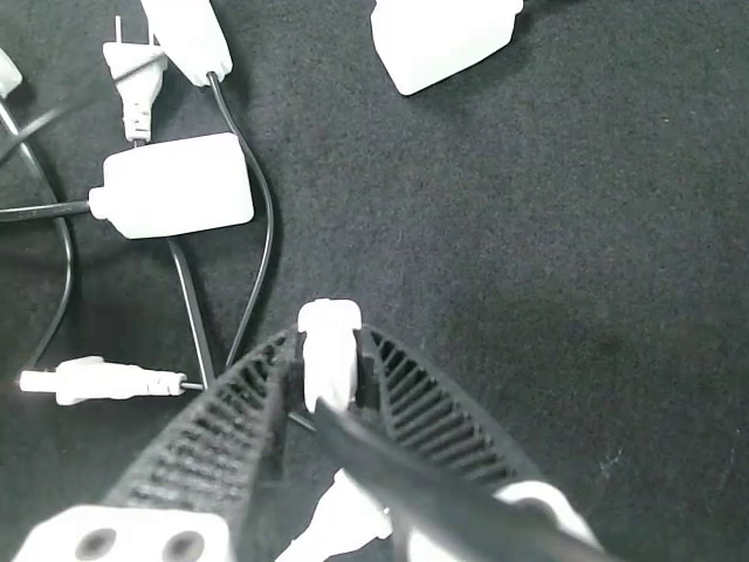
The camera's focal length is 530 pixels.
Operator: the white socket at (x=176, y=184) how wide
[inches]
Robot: About 1.3 inches.
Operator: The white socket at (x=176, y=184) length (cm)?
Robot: About 5.6 centimetres.
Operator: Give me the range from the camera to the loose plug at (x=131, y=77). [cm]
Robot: About 21.7 centimetres.
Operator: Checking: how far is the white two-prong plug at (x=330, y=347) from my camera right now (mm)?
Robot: About 123 millimetres.
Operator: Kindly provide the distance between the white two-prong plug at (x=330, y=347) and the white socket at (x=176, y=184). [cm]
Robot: About 10.0 centimetres.
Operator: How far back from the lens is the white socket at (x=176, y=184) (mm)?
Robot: About 188 millimetres.
